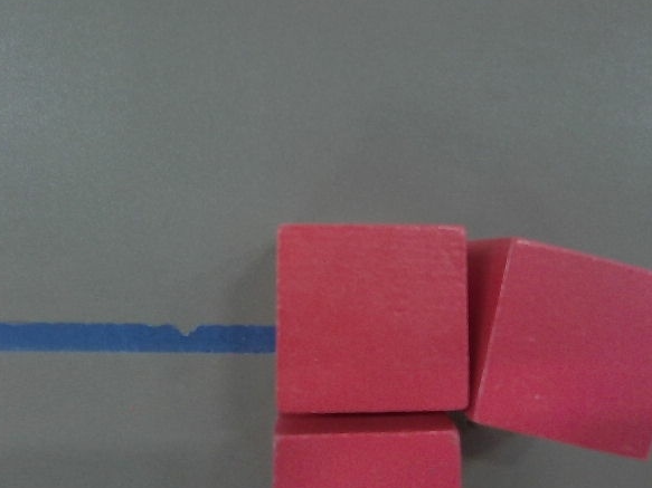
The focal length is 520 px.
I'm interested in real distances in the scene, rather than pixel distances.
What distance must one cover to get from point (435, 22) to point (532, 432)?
0.144m

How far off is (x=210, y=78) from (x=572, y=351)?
0.485 ft

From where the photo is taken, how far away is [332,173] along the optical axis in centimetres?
18.8

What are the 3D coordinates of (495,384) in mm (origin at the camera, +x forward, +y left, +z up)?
(139, -46, -38)

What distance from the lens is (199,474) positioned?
0.183 meters

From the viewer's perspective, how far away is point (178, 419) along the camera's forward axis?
183 mm

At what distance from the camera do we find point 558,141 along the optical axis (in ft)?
0.631

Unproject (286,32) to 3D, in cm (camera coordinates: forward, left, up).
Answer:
(18.9, 1.4, 7.7)

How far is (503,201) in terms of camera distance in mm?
191

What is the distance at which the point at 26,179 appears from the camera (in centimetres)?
18.3

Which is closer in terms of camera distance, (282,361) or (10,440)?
(282,361)

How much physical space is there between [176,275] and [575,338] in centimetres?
12.9

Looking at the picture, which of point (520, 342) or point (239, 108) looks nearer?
point (520, 342)

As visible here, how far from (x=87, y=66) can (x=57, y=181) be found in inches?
1.67

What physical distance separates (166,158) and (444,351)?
0.383ft

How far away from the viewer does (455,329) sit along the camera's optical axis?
0.138m

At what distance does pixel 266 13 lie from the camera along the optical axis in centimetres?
18.9

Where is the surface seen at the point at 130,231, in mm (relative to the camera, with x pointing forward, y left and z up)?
(184, 69, 4)

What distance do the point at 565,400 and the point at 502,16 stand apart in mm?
138

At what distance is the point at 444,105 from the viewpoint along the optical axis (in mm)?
191

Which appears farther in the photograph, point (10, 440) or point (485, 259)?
point (10, 440)
